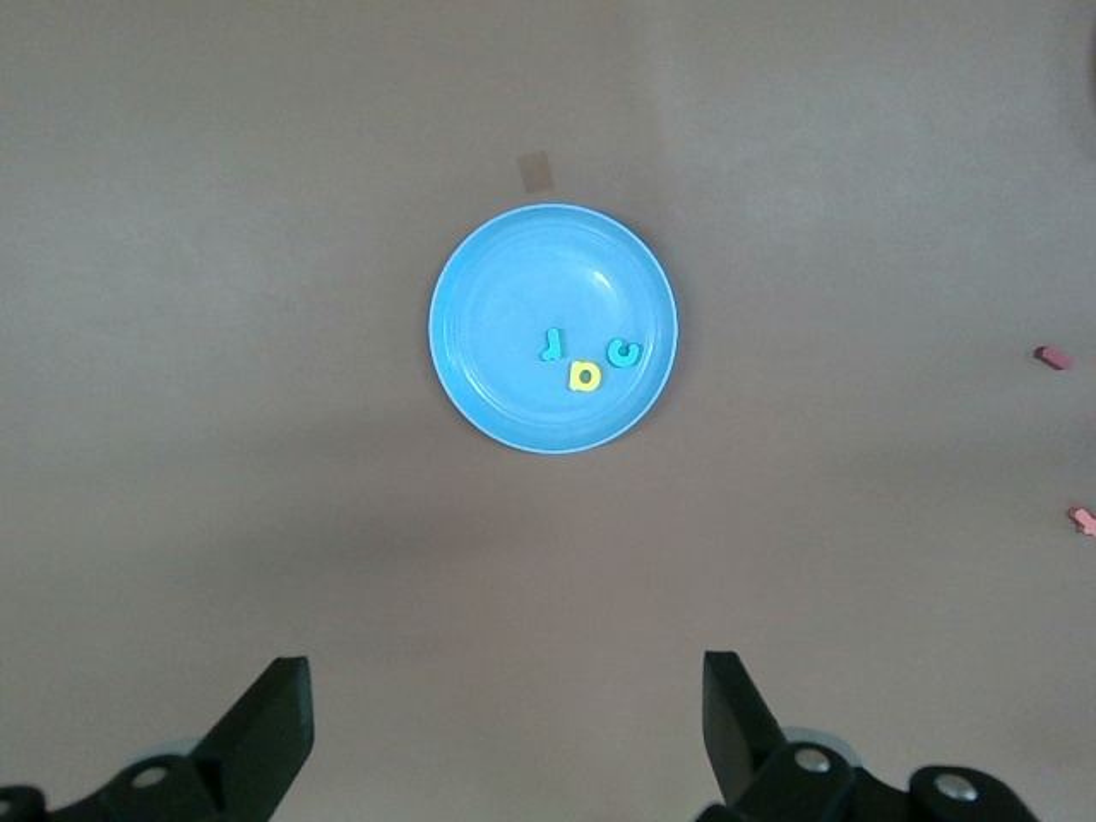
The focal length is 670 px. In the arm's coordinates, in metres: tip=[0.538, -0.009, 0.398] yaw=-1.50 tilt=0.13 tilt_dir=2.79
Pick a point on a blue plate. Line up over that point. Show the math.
Blue plate: at (553, 315)
Where the gripper would land: (566, 394)
Error right in the picture ≈ -0.009 m
Error up in the picture ≈ 0.065 m
Picture right, in the arm's axes = (cos(yaw), sin(yaw)) = (cos(-1.50), sin(-1.50)) = (0.071, -0.997)
Picture up, in the arm's axes = (-sin(yaw), cos(yaw)) = (0.997, 0.071)
Move = error right × picture right + error up × picture up = -0.009 × (0.071, -0.997) + 0.065 × (0.997, 0.071) = (0.064, 0.014) m
New position = tip + move = (0.538, -0.009) + (0.064, 0.014) = (0.602, 0.005) m
Length of the move = √(0.064² + 0.014²) = 0.066 m
Lined up to begin with (within 0.02 m)? 0.066 ≥ 0.02, so no
